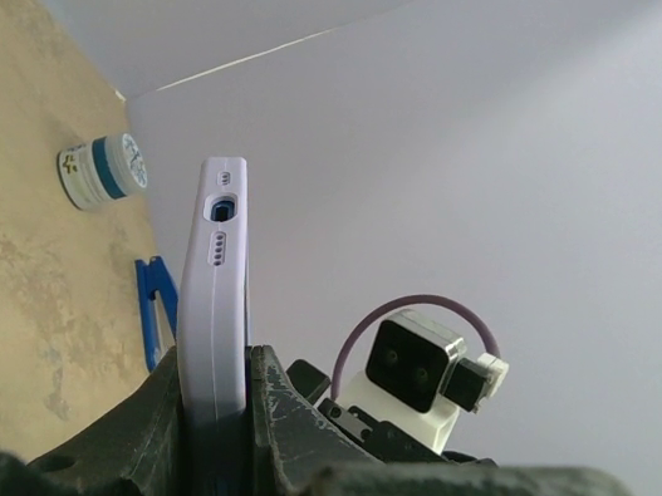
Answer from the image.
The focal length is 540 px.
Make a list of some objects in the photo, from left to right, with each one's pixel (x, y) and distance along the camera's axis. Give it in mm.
white plastic jar: [98, 172], 524 mm
blue clamp: [153, 279], 667 mm

